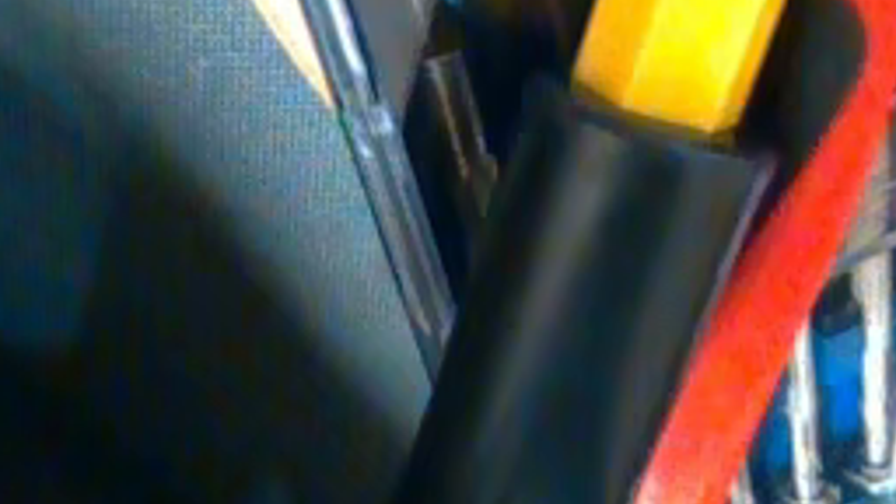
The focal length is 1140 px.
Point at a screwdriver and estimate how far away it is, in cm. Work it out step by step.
Position in the image: (631, 180)
Opposite edges: (479, 232), (704, 310)
Size in the image = √((704 − 479)² + (310 − 232)²) = 238 px
True size ≈ 1.6 cm
Depth = focal length × true size / size in the image = 1140 × 1.6 / 238 = 7.7 cm
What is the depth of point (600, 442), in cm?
8.0
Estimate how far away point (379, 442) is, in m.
0.153
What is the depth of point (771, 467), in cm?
12.2
